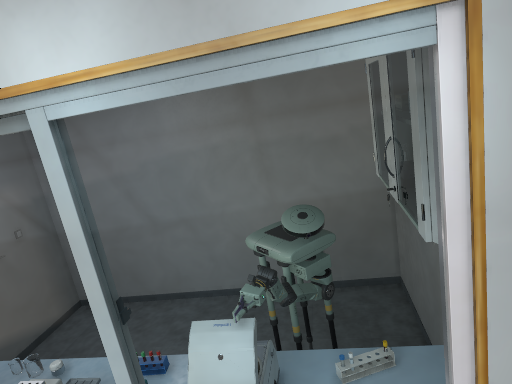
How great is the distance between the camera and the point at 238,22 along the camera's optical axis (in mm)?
613

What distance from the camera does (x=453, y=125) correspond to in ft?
2.007

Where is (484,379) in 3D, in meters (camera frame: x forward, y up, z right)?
(0.724, -0.386, 0.471)

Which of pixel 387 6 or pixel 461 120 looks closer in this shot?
pixel 387 6

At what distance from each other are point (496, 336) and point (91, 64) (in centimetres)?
95.3

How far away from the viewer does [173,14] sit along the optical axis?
62.7 centimetres

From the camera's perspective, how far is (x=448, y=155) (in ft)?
2.055

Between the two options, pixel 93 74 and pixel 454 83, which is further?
pixel 93 74

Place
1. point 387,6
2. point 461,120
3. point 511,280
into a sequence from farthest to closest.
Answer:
point 511,280, point 461,120, point 387,6

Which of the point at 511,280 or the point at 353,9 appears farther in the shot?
the point at 511,280

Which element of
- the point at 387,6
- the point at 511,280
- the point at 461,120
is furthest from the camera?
the point at 511,280

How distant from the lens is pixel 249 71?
644 mm

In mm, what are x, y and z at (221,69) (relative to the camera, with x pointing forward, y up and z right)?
(653, 228, -64)

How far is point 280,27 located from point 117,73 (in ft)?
1.051

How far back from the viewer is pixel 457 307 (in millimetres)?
701

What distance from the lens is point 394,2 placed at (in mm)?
567

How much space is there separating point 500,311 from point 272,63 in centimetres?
64.2

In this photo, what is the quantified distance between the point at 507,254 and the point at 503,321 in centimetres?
14.3

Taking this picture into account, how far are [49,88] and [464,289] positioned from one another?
915 millimetres

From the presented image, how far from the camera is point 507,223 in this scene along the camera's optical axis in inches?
24.89

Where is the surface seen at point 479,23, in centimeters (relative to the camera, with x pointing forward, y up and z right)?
(55.6, 26.6, 35.3)

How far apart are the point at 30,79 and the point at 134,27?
250mm

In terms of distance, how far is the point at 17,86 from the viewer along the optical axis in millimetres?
714
